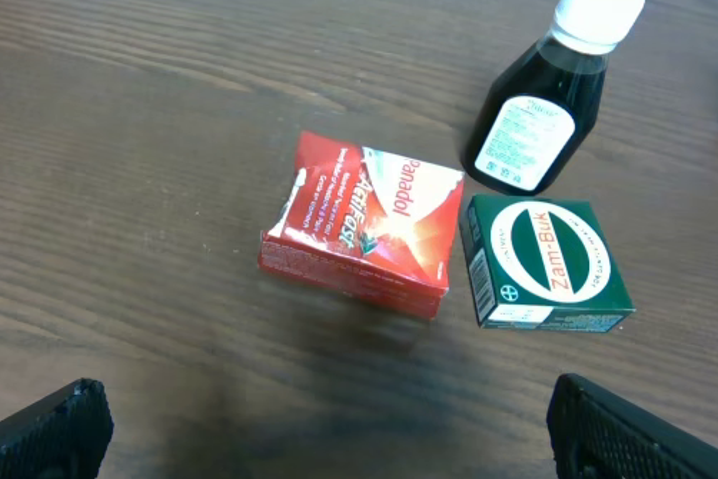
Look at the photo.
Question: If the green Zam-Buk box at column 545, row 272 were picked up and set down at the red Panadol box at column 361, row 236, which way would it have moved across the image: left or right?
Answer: Left

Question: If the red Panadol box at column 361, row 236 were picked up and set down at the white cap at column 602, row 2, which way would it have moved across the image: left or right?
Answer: Right

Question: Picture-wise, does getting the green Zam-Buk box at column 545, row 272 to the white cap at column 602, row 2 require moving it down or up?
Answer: Up

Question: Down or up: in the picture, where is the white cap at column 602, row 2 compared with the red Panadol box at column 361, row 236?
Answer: Up

